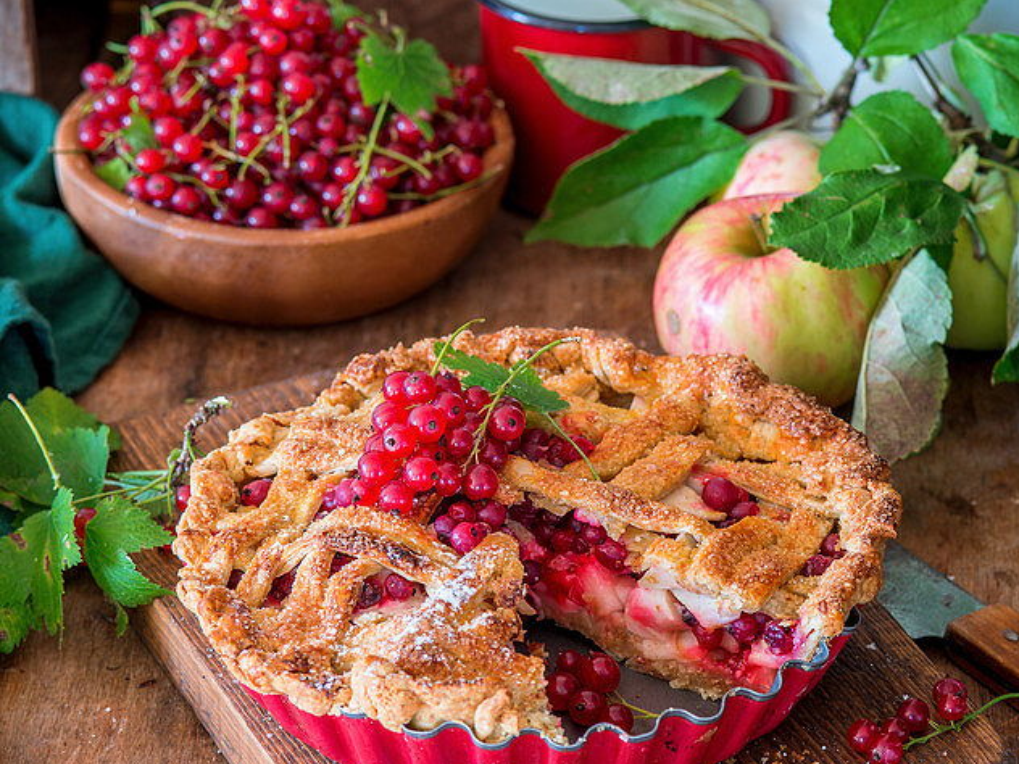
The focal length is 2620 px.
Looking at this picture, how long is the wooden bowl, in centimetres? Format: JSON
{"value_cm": 15.5}
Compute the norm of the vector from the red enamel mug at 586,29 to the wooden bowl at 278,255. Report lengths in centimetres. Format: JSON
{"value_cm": 16.1}
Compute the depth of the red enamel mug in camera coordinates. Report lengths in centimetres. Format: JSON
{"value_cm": 106.6}
